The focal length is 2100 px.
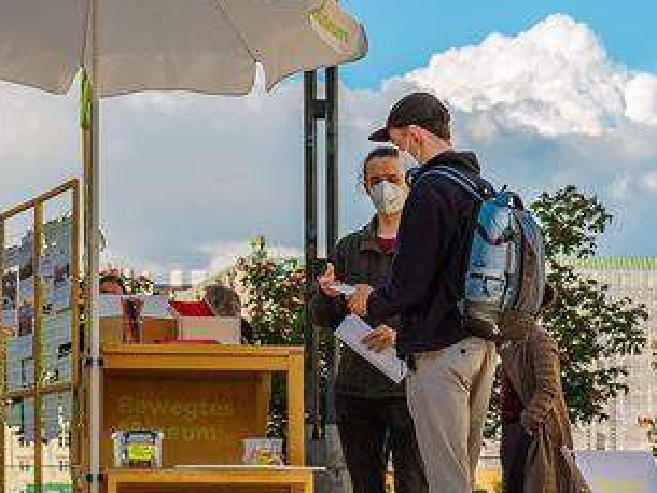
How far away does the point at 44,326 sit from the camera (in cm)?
1058

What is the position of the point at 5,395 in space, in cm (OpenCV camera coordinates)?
(-183, 84, 1206)

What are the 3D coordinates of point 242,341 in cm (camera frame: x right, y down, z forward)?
(-42, 47, 1041)

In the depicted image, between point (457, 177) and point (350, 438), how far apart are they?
5.64 feet

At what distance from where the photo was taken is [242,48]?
1097 cm

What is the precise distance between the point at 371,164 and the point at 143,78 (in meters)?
2.60

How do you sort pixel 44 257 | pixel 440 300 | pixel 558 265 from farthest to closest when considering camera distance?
pixel 558 265 > pixel 44 257 > pixel 440 300

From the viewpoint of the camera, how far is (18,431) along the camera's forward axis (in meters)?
12.1

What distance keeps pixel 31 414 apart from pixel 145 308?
1.95m

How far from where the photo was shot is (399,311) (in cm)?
802

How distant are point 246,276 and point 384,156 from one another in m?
28.7

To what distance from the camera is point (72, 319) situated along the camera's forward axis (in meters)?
9.75

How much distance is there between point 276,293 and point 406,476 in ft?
87.9

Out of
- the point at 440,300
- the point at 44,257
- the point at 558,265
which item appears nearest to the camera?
the point at 440,300

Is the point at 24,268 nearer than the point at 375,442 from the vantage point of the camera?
No

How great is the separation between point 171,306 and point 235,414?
73 centimetres

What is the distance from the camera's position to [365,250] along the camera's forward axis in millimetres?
9301

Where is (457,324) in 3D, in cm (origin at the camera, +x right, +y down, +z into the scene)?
(49, 30, 800)

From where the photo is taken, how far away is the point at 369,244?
928 cm

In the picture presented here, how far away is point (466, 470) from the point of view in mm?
8061

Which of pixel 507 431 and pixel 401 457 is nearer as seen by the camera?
pixel 401 457

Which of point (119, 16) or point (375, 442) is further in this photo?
point (119, 16)

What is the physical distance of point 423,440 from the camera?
8043 millimetres
